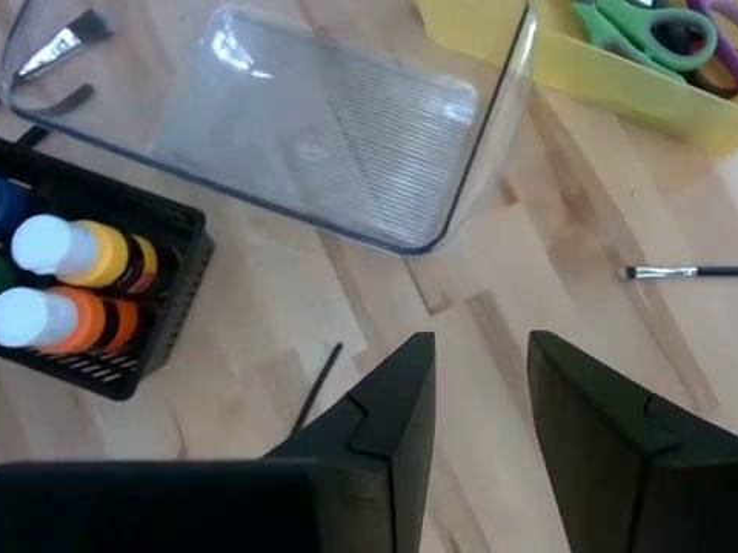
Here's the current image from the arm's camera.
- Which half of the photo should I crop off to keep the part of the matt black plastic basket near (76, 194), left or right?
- Right
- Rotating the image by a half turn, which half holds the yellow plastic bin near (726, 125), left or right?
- Left
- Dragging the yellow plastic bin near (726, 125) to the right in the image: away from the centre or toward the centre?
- Away from the centre
